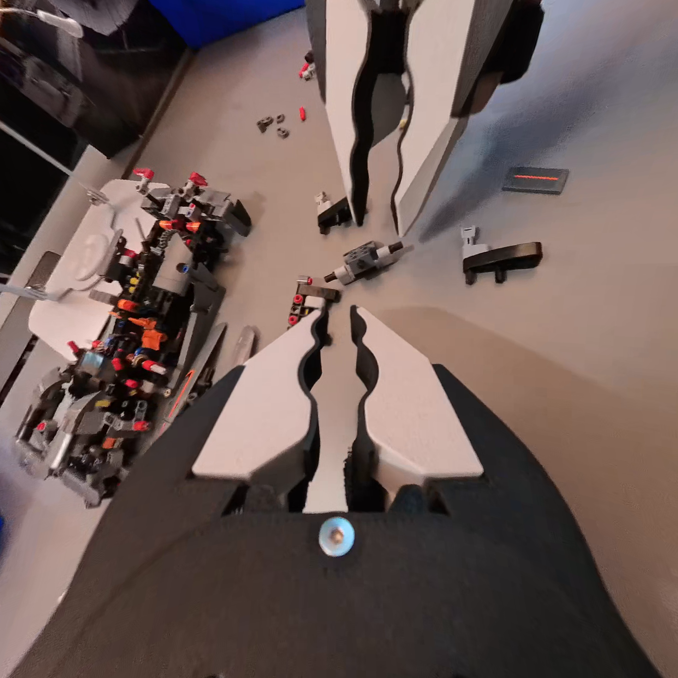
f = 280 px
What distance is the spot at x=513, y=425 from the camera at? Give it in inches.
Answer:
The spot at x=513, y=425 sits about 5.8in away.
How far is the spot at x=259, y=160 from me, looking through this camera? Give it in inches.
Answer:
The depth is 11.4in.
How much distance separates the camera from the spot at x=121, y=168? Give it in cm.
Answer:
Approximately 40.1cm.
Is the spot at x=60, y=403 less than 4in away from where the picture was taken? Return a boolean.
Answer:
false
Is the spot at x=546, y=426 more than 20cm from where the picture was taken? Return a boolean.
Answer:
false
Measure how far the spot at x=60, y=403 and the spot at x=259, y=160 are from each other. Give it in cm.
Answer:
Best guess: 28.1cm.
